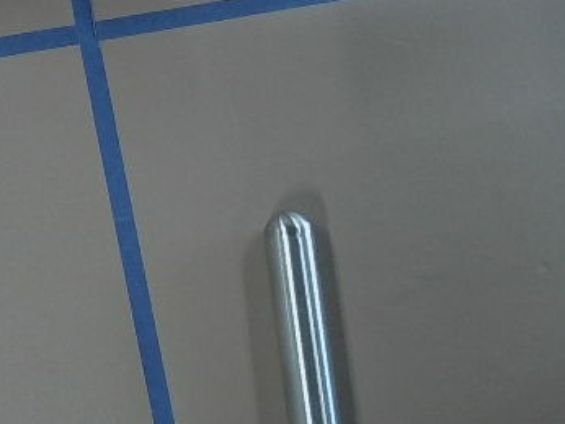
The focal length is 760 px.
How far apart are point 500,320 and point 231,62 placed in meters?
0.189

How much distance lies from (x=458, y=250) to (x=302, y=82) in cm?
11.6

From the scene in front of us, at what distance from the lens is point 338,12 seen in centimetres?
39.0

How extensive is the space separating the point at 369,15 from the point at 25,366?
244 millimetres

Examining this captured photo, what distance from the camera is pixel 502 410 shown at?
39.6 centimetres

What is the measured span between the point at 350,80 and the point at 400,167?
0.167 feet

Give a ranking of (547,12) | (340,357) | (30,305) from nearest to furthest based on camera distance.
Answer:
(30,305) → (340,357) → (547,12)

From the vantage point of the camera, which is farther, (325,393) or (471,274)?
(471,274)

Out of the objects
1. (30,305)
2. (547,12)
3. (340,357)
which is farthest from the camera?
(547,12)

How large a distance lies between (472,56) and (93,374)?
0.250m

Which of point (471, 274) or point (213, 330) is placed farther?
point (471, 274)

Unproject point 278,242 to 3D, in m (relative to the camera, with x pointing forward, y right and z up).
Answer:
(0.372, -0.002, -0.015)

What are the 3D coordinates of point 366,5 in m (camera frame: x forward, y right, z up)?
(0.393, 0.043, 0.106)

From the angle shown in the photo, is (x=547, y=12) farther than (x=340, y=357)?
Yes

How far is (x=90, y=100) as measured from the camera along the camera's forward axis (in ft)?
1.194

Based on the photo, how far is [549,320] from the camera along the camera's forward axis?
403 mm

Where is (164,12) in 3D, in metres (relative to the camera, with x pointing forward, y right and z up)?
(0.373, -0.059, 0.099)

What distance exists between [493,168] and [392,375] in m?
0.118

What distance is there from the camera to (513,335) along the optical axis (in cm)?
39.9

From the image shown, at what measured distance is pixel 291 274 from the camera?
37.1 centimetres

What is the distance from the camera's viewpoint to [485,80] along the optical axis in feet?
1.324

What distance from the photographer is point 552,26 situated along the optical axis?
16.22 inches

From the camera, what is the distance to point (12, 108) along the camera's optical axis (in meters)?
0.356
